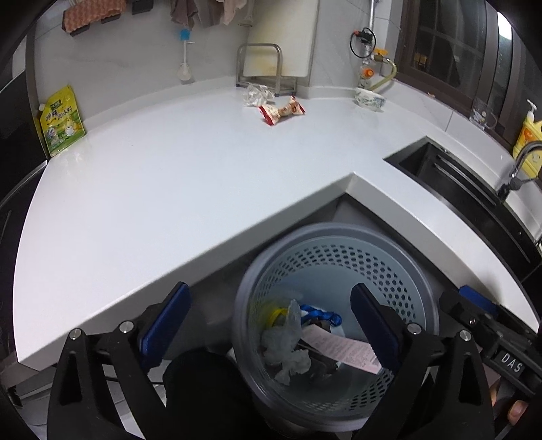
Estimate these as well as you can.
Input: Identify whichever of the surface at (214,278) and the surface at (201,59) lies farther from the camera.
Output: The surface at (201,59) is further away.
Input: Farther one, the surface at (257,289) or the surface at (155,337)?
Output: The surface at (257,289) sits farther back.
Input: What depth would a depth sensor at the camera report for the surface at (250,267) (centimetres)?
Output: It's about 23.2cm away.
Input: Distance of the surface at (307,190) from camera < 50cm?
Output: Yes.
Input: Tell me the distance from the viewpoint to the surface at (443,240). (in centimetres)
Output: Roughly 19.2cm.
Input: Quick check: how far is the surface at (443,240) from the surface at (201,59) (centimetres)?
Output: Roughly 76.6cm.
